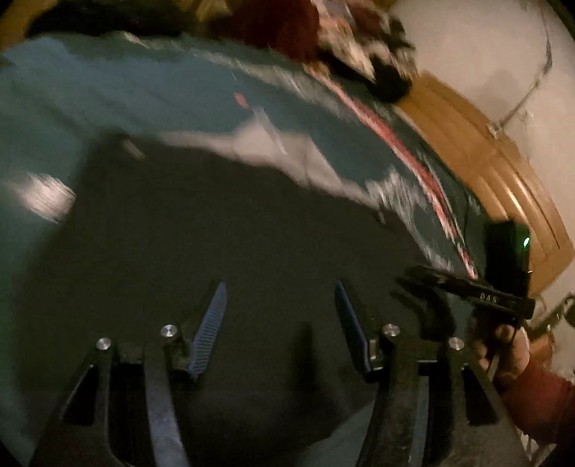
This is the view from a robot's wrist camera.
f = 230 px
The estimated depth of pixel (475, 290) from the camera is 0.23 m.
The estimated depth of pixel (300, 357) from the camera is 0.15 m.
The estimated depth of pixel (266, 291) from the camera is 0.17 m.
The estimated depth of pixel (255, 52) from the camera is 0.72 m.
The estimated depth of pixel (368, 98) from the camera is 0.99 m.
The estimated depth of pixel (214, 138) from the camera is 0.27 m.
